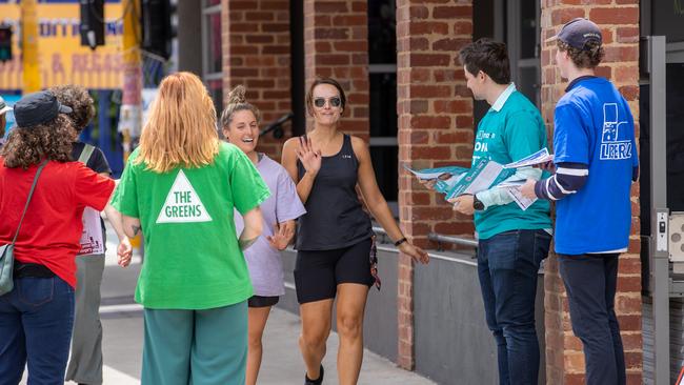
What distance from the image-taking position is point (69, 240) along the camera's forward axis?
13397 millimetres

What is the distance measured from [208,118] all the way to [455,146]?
692 cm

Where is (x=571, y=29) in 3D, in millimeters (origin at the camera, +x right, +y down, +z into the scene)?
(995, -703, 12748)

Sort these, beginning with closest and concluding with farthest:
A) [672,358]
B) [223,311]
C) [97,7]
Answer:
[223,311], [672,358], [97,7]

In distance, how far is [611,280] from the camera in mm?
13163

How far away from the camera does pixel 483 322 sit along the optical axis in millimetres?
16791

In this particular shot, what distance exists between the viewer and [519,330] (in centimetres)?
1416

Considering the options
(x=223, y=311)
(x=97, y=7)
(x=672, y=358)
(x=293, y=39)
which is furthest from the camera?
(x=97, y=7)

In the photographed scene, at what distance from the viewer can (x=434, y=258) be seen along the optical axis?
60.3ft

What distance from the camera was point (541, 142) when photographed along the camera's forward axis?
14.0 meters

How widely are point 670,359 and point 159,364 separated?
316 cm

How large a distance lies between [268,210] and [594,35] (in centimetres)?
363

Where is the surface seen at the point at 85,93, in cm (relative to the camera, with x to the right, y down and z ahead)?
(-141, -55, 1620)

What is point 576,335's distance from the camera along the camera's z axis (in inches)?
514

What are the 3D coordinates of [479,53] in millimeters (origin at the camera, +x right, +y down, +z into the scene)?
(669, -679, 14355)

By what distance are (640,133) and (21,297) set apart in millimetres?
3288

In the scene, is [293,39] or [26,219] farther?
[293,39]

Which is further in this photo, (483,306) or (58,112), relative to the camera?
(483,306)

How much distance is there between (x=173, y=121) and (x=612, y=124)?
207 centimetres

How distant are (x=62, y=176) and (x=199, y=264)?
60.2 inches

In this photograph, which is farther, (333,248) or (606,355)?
(333,248)

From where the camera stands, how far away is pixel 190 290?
11933mm

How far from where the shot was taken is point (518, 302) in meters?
14.1
